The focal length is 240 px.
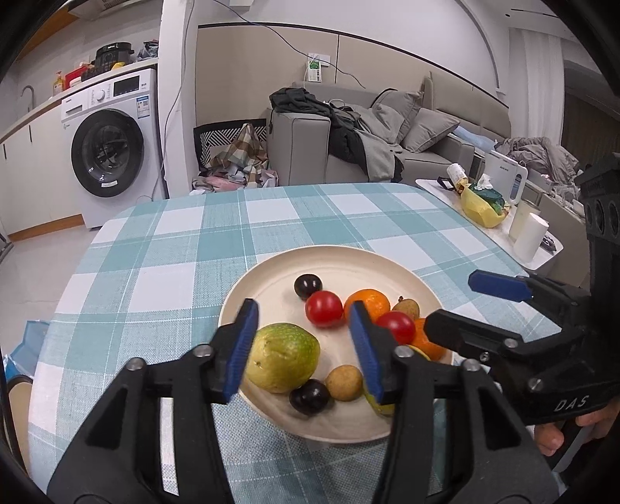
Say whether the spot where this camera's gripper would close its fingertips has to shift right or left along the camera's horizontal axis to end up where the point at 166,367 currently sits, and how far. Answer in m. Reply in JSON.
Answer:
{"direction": "left", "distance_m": 0.050}

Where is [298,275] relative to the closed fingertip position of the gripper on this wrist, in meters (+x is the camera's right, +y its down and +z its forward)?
(-0.005, -0.003, 0.116)

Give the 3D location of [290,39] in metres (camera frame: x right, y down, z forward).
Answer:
(-0.090, -1.464, 1.244)

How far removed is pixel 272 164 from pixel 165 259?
1.330 m

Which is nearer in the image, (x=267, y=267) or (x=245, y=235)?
(x=267, y=267)

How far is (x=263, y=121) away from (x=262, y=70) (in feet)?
1.296

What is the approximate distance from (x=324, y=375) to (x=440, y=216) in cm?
38.9

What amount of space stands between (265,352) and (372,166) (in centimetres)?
114.7

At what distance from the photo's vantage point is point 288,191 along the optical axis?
446 mm

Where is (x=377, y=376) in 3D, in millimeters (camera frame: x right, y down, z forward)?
(24, 43, 66)

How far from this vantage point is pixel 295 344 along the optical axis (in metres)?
0.136

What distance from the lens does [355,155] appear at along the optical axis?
109.6cm

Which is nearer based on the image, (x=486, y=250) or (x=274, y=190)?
(x=486, y=250)

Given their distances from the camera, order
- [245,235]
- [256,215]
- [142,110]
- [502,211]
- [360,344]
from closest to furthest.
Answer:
[360,344], [245,235], [256,215], [502,211], [142,110]

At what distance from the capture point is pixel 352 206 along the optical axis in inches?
16.15

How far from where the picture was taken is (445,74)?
1.631 metres

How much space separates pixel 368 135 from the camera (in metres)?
1.149

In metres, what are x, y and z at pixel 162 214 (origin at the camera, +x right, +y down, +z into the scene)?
(-0.236, -0.049, 0.351)

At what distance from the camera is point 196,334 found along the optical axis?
18.6cm

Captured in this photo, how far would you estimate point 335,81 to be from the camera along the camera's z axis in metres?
1.525

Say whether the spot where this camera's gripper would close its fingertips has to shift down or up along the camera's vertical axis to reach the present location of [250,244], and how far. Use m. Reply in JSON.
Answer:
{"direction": "up", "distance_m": 0.034}

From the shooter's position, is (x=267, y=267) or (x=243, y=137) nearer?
(x=267, y=267)

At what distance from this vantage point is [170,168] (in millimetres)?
1089

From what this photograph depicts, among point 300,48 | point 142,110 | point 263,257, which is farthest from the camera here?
point 300,48

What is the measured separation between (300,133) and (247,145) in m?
0.671

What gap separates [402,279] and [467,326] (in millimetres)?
141

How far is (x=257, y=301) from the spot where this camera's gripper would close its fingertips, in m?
0.098
